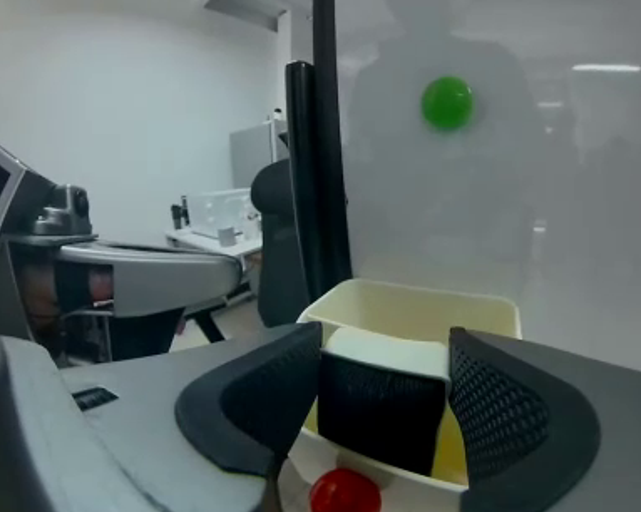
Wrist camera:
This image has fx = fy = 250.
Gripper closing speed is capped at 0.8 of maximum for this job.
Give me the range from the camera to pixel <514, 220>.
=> 11.6 centimeters.
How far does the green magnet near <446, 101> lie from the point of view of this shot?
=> 11.1 centimeters.
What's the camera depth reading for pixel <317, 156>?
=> 17.9 centimeters.
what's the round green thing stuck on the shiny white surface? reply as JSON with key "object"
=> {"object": "magnet"}
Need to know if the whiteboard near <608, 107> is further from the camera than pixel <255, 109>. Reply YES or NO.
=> NO.
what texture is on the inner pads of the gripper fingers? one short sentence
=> The pads have a fine, dimpled, mesh-like texture.
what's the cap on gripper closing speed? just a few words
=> 0.8 of maximum
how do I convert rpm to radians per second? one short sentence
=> Multiply the rpm by 2π and divide by 60.
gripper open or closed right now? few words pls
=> Partly open, around an object
